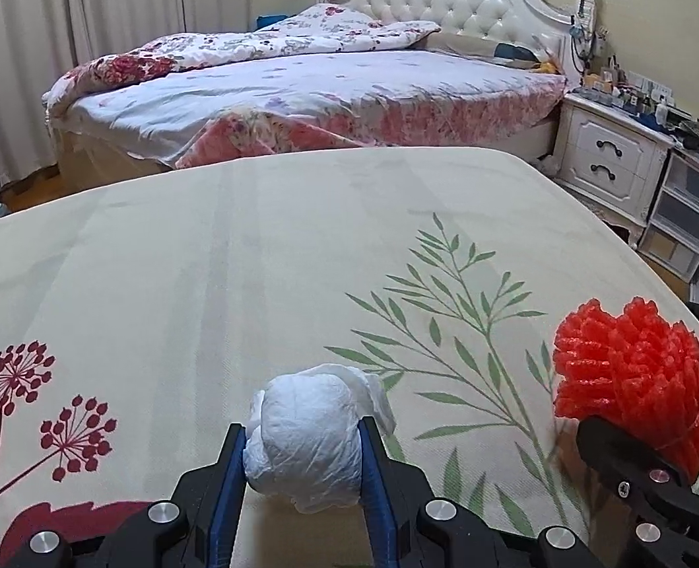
pixel of the bed ... (314, 88)
pixel of the crumpled white tissue wad ... (305, 453)
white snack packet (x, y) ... No white snack packet in view
closer: the white nightstand at (611, 169) or the surface at (24, 96) ... The white nightstand at (611, 169)
distance from camera to the cream floral cloth at (162, 286) ... 8.7 inches
